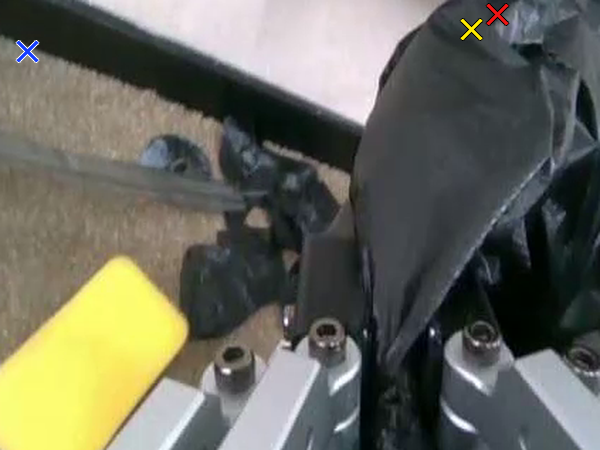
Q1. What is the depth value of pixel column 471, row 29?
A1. Approximately 11.8 cm

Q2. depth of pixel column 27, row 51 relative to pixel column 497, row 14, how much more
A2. Approximately 27.4 cm

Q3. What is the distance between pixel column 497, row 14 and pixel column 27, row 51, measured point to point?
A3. Approximately 39.5 cm

